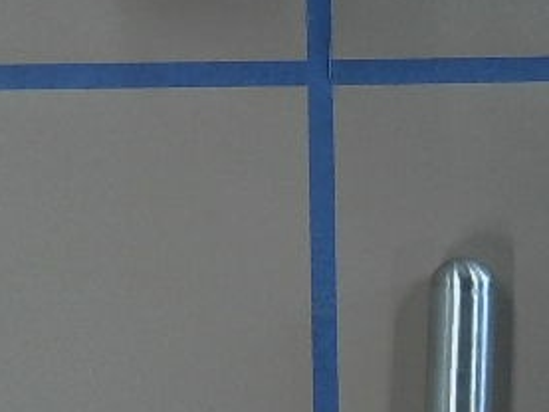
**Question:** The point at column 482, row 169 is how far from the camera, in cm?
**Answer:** 35.7 cm

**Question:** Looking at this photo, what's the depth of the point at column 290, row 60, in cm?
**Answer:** 35.8 cm

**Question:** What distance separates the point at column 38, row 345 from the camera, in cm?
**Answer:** 35.3 cm

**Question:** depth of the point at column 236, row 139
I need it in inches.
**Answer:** 14.1 in

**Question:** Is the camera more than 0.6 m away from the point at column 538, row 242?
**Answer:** No

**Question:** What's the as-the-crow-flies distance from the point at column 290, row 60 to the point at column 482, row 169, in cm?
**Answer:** 8.5 cm

